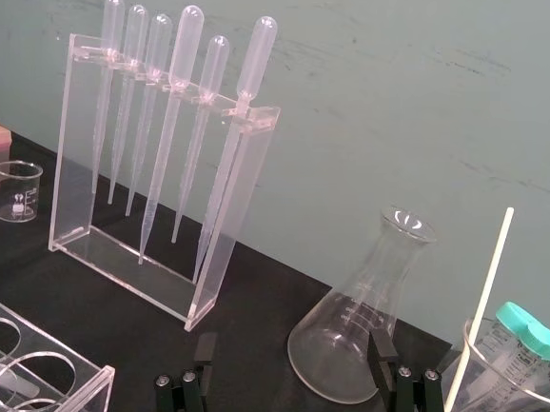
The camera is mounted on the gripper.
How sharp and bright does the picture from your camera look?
It is a little soft and dim, but the main objects are still clear.
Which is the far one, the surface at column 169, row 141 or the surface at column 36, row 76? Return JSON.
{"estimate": "surface at column 36, row 76"}
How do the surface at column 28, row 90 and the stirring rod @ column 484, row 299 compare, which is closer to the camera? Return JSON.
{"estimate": "stirring rod @ column 484, row 299"}
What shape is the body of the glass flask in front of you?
Conical, with a narrow neck
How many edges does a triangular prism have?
Nine
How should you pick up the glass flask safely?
Grip it gently but securely around the neck and keep it upright, because glass can crack or slip.
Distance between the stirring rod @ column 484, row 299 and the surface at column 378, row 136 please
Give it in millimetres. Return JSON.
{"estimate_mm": 381}
